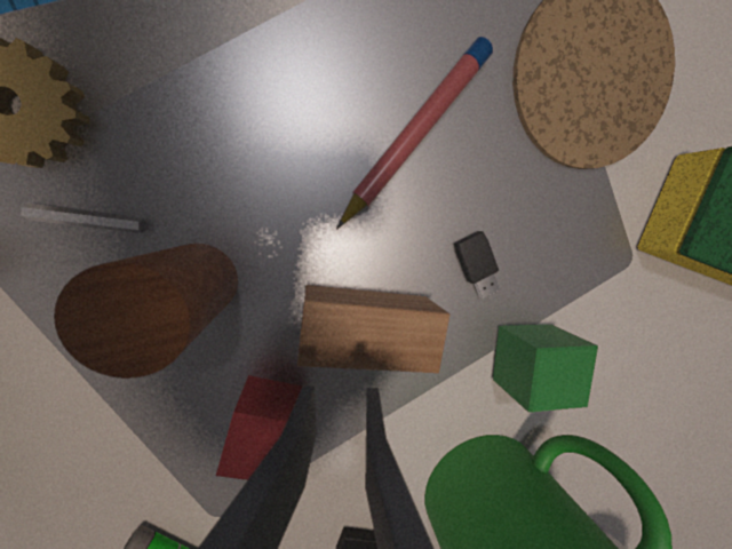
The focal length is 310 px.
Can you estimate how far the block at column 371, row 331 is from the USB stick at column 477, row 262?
Approx. 7.8 cm

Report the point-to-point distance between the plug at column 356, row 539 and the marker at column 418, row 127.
Approx. 25.7 cm

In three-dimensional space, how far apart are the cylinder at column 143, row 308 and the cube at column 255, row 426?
Approx. 8.2 cm

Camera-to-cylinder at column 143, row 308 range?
Approx. 10.0 cm

